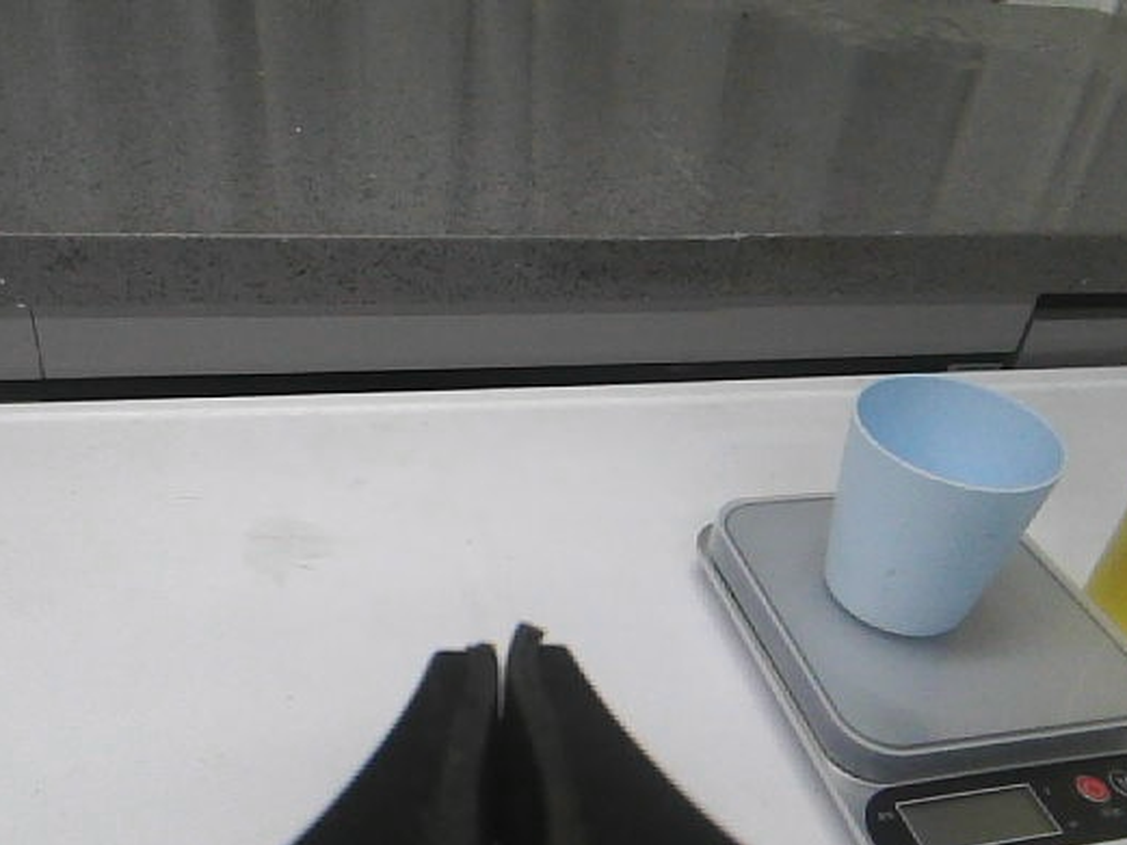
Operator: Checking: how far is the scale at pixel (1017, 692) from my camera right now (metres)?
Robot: The camera is 0.398m from the scale at pixel (1017, 692).
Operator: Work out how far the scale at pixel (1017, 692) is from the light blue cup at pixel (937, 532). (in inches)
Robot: Close to 2.9in.
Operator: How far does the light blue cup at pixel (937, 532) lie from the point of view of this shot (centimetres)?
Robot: Looks like 37.7cm.
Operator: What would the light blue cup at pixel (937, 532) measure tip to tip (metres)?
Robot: Around 0.100m long.
